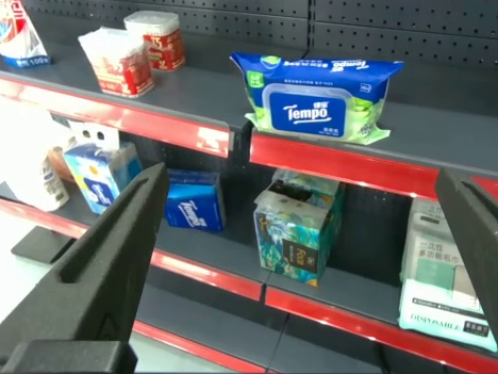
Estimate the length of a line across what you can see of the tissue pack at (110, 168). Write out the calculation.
True size ~ 14.7 cm
Edge pixels: (78, 185), (136, 155)
Size in the image = sqrt((136 - 78)**2 + (185 - 155)**2) = 65 px
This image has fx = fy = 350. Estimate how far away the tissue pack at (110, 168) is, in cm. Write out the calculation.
Depth = focal length * true size / size in the image = 350 * 14.7 / 65 = 79.2 cm
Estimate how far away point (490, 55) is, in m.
0.582
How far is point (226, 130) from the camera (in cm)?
48.1
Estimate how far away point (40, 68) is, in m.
0.622
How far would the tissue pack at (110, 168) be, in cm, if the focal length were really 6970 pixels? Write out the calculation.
Depth = focal length * true size / size in the image = 6970 * 14.7 / 65 = 1576.3 cm
